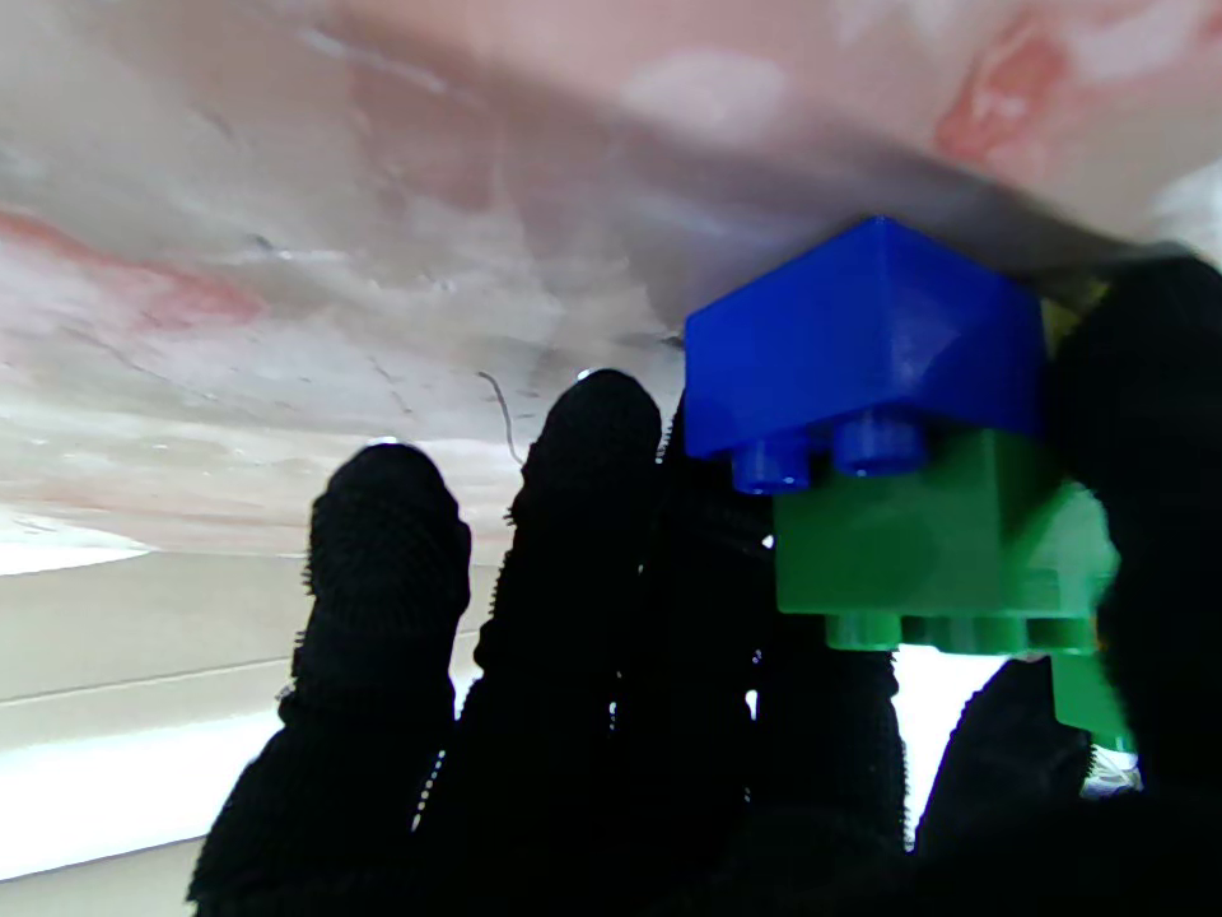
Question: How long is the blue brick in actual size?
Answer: I'd guess 0.041m.

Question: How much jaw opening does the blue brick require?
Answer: 0.024m, roughly.

